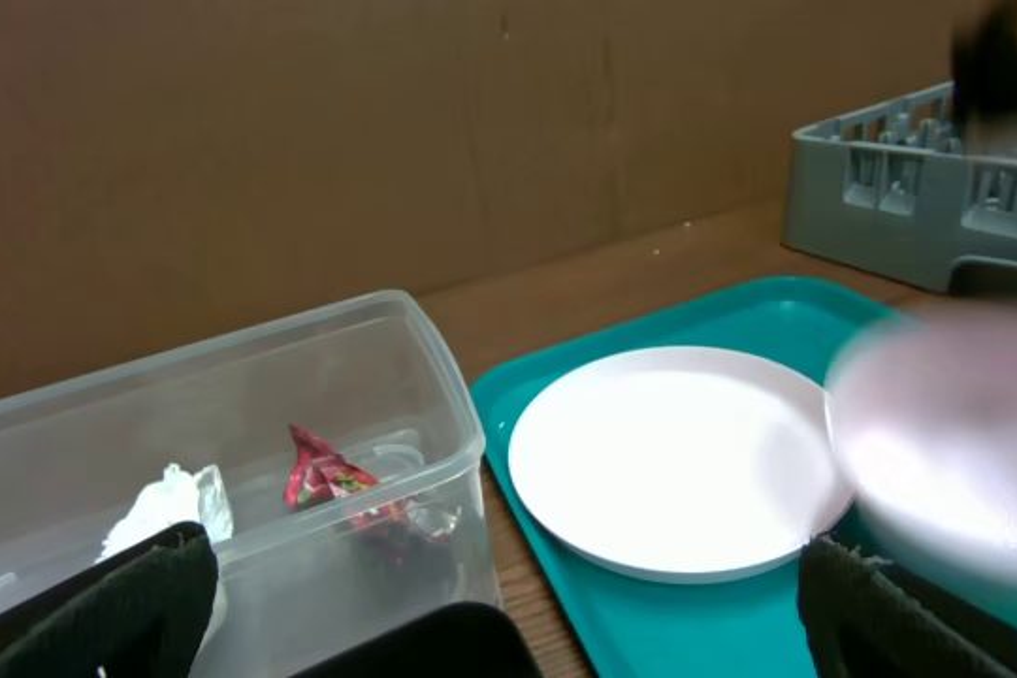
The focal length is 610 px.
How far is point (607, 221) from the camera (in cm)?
65.5
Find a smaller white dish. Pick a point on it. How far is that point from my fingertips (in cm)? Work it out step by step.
Where the fingertips would meet: pixel (504, 557), depth ≈ 9.5 cm
Smaller white dish: pixel (673, 473), depth ≈ 33.7 cm
Forward = object depth - fingertip depth = 33.7 - 9.5 = 24.2 cm
Right of the fingertips ≈ 9.1 cm
Down from the fingertips ≈ 3.9 cm
Straight-line distance = sqrt(forward^2 + right^2 + down^2) = sqrt(24.2^2 + 9.1^2 + 3.9^2) = 26.1 cm
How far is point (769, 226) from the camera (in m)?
0.636
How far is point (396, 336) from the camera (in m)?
0.371
